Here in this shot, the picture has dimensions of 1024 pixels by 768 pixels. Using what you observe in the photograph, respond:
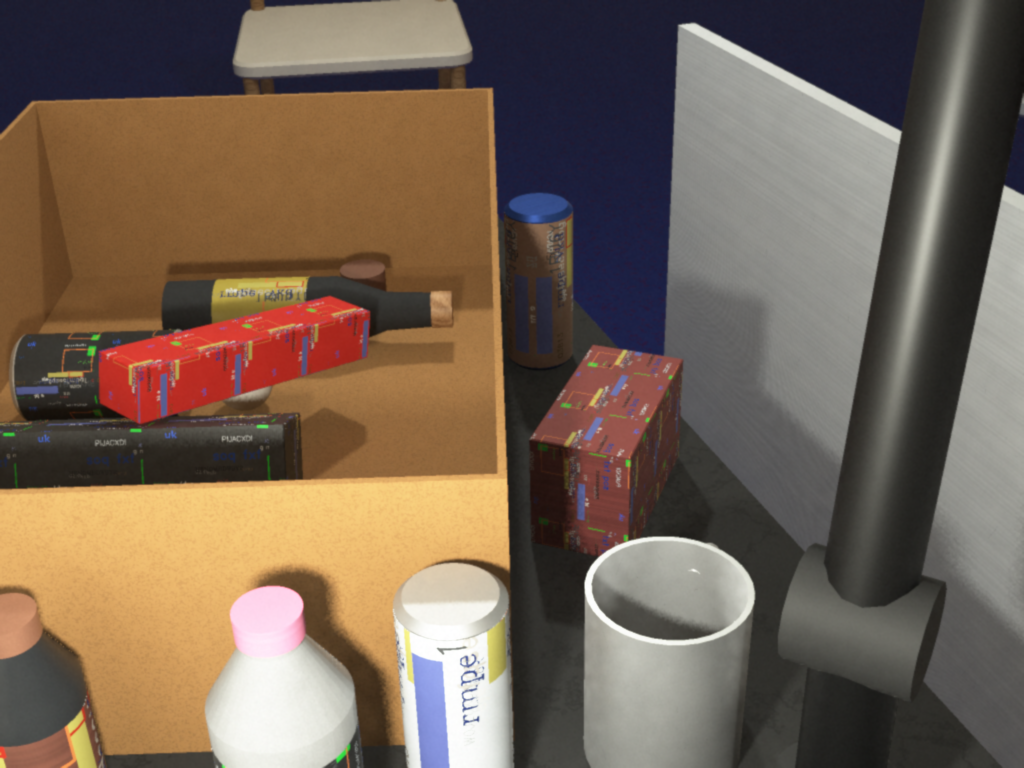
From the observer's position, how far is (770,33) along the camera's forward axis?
4098mm

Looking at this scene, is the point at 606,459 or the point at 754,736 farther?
the point at 606,459

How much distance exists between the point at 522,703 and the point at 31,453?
0.340 meters

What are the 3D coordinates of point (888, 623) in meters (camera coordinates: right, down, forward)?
(0.156, 0.099, 0.531)

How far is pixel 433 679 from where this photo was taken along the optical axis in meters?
0.578

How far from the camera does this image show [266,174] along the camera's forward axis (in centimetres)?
115.0

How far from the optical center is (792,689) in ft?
2.349

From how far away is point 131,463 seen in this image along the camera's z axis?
79.3 centimetres

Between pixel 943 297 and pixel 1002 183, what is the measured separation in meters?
0.047

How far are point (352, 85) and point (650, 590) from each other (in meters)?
3.236

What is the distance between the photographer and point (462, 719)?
0.590 metres

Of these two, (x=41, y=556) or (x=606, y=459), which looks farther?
(x=606, y=459)

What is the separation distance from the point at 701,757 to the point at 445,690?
143 mm

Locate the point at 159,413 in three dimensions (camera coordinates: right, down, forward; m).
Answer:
(-0.226, 0.019, 0.825)

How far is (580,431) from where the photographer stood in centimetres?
80.2

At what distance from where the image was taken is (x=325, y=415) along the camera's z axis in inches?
38.33

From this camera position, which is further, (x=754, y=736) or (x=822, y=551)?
(x=754, y=736)
